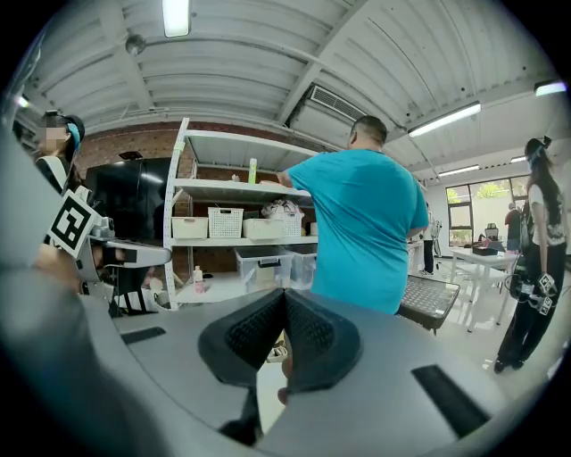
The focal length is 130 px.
Would you say the point at (256,110) is behind the point at (222,289), depth-wise, from the camera's view?
Answer:
Yes
How far does the point at (289,239) lie from the point of view of this shot? Use m.
Answer:
1.06
Range to the point at (173,220)? Use m.
Answer:
0.72
From the camera, how far is the point at (235,198)? Use m.
Answer:
1.32
How much distance separates the camera from the point at (388,142)? Use m.
Answer:
1.89
